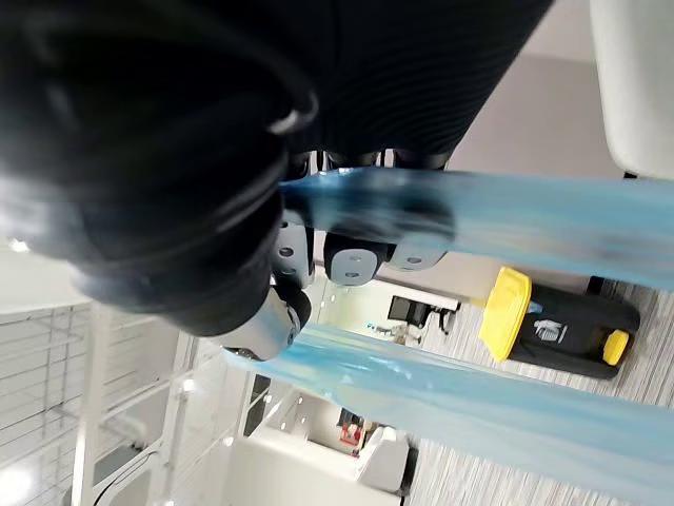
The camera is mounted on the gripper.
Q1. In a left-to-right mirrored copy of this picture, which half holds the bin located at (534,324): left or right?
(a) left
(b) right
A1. (a) left

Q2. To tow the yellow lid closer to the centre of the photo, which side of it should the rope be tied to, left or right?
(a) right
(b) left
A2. (b) left

